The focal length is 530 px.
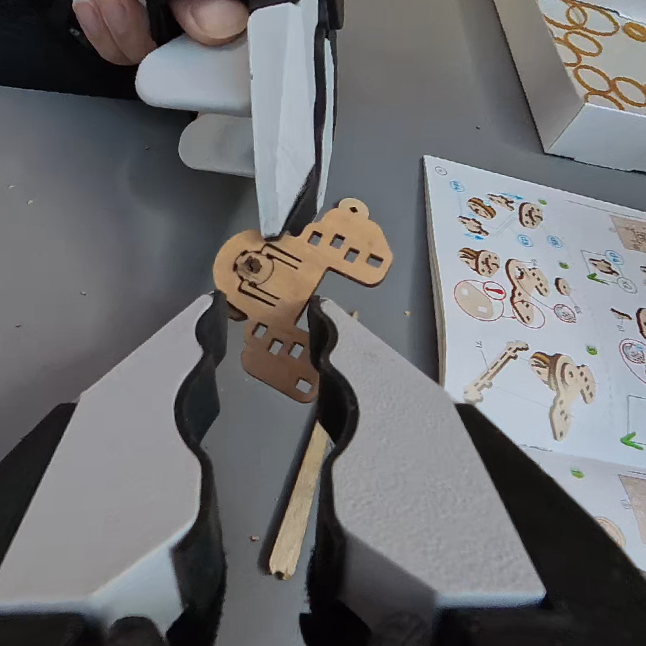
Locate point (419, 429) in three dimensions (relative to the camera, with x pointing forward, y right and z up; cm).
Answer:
(9.0, 1.5, -1.8)

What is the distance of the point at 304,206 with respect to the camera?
17.5cm

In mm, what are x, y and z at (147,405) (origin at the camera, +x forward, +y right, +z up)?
(91, -32, -15)

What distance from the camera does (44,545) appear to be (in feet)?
0.214

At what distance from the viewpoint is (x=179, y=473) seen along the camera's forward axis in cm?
7.7

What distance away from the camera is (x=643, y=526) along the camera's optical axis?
19.8cm

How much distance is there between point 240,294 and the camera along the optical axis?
0.150 m

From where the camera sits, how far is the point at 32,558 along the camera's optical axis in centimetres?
6.4

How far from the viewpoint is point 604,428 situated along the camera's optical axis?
21.7 centimetres

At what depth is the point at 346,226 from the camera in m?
0.159

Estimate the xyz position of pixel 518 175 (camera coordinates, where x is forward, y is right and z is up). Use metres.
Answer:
(0.298, 0.103, 0.078)

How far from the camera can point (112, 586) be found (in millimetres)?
61
